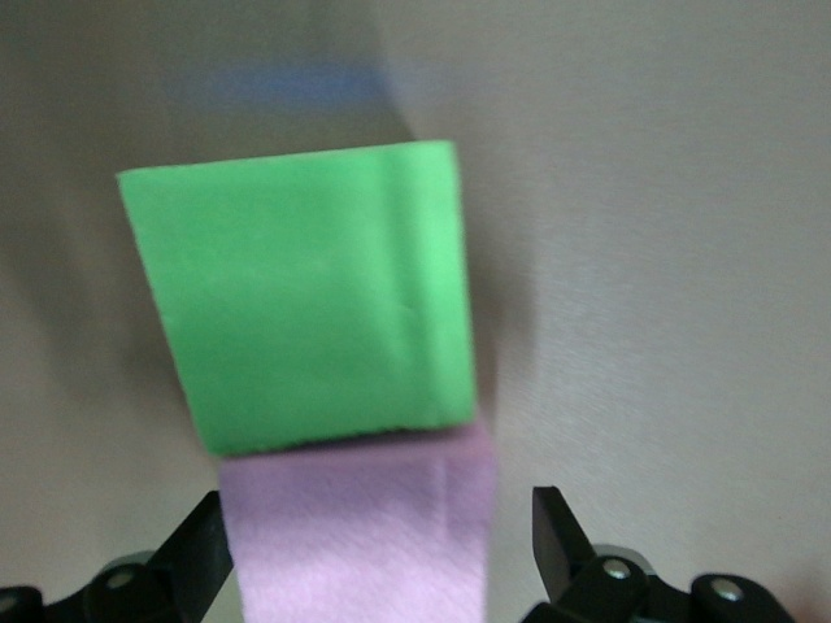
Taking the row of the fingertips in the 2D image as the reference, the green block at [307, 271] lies above it.
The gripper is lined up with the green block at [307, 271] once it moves 1.1 centimetres left and 7.5 centimetres up.
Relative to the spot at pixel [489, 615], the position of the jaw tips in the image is higher.
